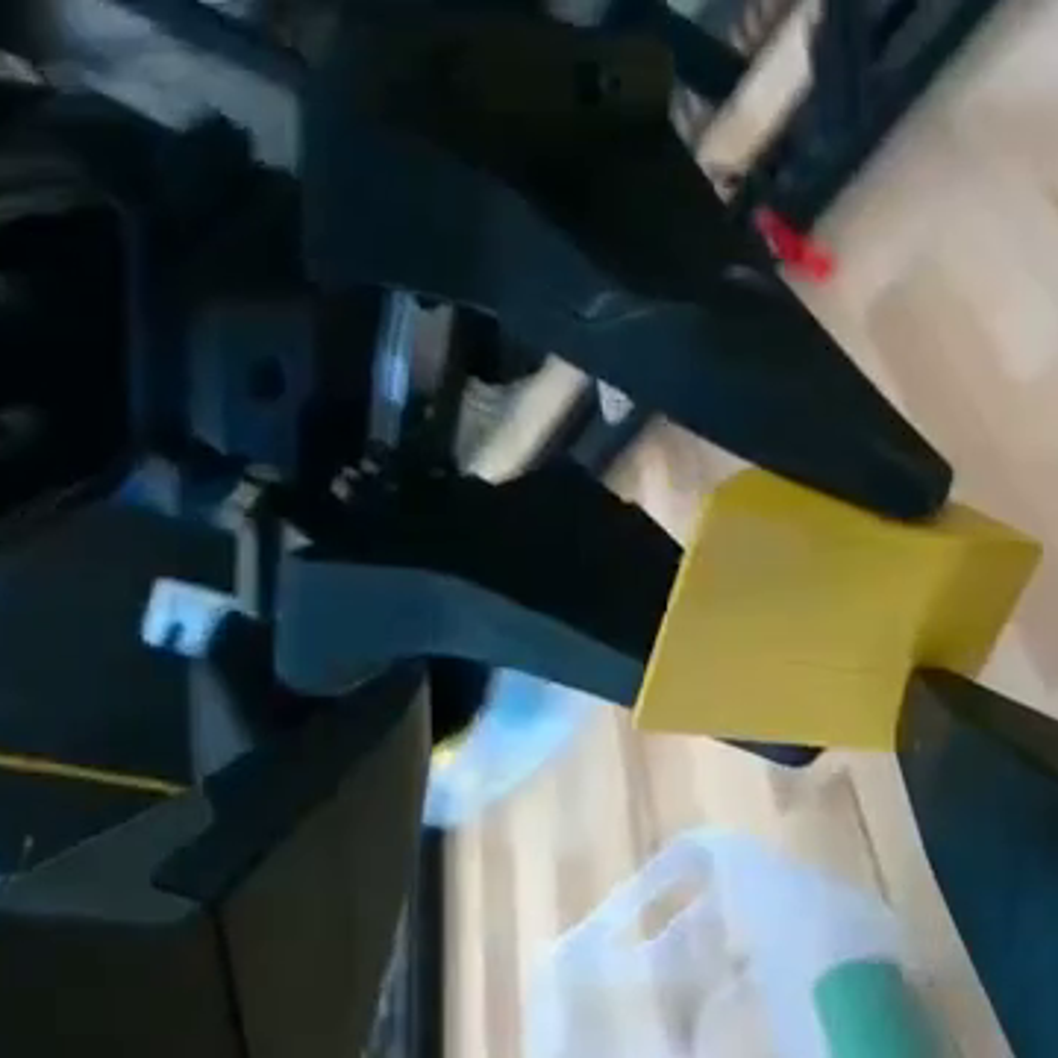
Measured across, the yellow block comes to 37 millimetres.
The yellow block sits 103 millimetres from the camera.
